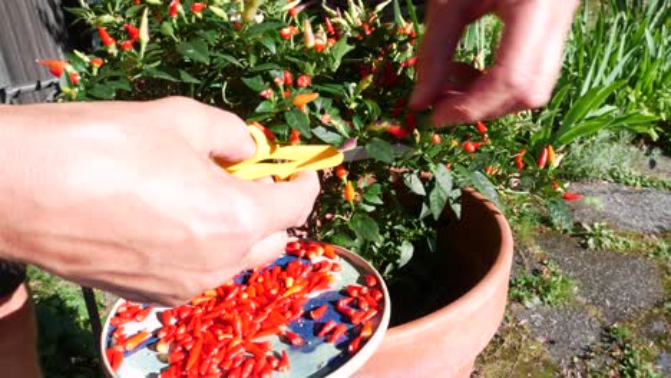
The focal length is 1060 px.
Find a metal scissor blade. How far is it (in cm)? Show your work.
Pixel: (364, 155)
Opposite edges: (344, 156), (410, 148)
Span in the image = √((410 − 344)² + (156 − 148)²) = 66 px
Actual span ≈ 6.3 cm
Distance from the camera = focal length × actual span / span in the image = 1060 × 6.3 / 66 = 101.2 cm
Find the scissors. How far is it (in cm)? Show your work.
Pixel: (294, 158)
Opposite edges: (224, 165), (409, 148)
Span in the image = √((409 − 224)² + (165 − 148)²) = 186 px
Actual span ≈ 15.4 cm
Distance from the camera = focal length × actual span / span in the image = 1060 × 15.4 / 186 = 87.8 cm
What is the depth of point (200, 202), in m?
0.690
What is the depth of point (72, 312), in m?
1.421
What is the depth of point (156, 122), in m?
0.700
